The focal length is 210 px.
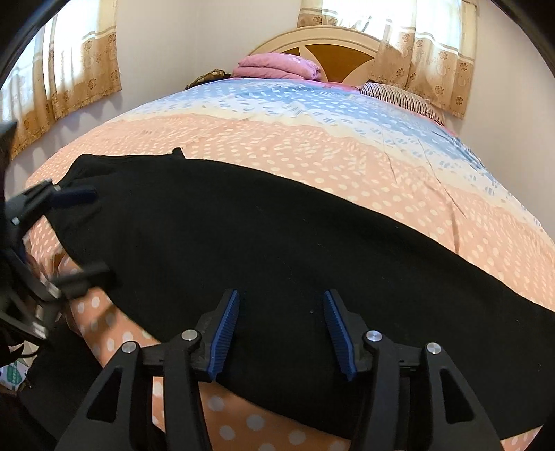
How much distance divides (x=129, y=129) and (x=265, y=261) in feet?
1.948

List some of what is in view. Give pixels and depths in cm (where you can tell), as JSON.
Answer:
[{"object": "striped pillow", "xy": [403, 99], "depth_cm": 108.0}, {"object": "bed", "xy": [312, 146], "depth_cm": 32.2}, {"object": "wooden headboard", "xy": [332, 47]}, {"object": "folded pink blanket", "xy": [277, 67], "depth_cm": 116.1}]

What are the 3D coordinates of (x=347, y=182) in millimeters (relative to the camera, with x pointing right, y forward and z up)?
(82, 244, 69)

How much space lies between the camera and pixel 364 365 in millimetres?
62

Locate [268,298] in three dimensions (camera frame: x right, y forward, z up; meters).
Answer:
(-0.007, 0.127, -0.037)

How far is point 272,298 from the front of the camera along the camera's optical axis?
0.417 ft

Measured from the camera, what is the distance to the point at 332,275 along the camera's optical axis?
0.139m

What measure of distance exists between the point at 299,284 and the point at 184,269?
0.259ft

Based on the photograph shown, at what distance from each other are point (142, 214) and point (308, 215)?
15.2 cm

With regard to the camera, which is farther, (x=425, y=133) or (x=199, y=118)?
(x=425, y=133)

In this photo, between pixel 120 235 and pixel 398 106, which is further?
pixel 398 106

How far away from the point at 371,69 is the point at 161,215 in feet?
6.280

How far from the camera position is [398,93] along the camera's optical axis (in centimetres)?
109.4

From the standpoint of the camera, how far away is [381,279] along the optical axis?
138 millimetres

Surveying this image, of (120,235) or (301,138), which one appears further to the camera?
(301,138)

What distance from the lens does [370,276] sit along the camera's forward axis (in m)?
0.139

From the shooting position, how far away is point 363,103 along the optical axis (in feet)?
2.531

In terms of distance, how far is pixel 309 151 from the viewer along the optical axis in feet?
1.001
